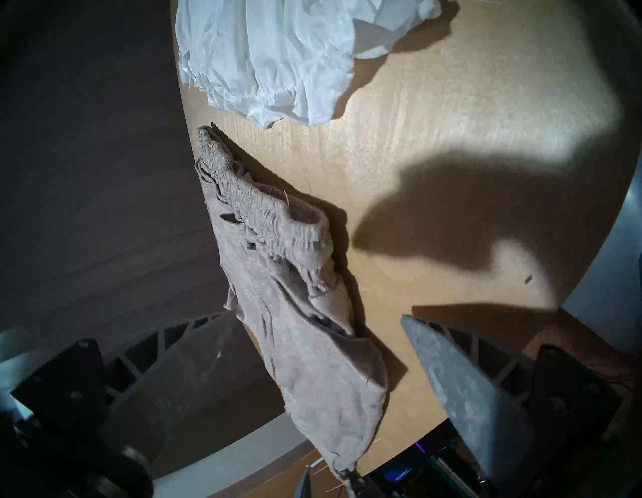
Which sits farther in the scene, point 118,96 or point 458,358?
point 118,96

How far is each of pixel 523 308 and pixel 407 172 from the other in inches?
2.60

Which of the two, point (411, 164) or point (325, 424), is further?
point (325, 424)

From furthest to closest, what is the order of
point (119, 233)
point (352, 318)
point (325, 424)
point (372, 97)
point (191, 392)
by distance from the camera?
point (119, 233), point (325, 424), point (352, 318), point (372, 97), point (191, 392)

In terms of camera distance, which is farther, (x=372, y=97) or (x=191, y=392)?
(x=372, y=97)

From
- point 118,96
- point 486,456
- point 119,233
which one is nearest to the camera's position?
point 486,456

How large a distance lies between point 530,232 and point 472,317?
44 mm

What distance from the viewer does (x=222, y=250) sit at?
0.471 m

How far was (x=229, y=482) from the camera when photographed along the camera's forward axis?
3.464ft

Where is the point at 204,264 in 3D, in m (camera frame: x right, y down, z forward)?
(-0.601, 0.090, 1.272)

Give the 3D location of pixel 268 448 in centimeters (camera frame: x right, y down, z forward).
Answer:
(-27.2, 113.0, 123.1)

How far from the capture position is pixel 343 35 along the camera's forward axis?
0.073 meters

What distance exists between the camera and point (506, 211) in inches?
2.78

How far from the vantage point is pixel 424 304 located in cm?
11.5

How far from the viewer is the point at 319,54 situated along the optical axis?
0.098m

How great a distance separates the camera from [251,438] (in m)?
1.273

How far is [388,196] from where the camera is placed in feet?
0.361

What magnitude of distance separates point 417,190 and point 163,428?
12.0 cm

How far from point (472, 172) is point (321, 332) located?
137 mm

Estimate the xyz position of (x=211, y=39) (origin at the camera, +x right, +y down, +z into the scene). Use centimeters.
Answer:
(-9.6, -18.9, 18.8)

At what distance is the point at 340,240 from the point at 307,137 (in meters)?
0.066

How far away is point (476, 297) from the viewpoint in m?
0.090

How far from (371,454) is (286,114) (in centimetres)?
34.7
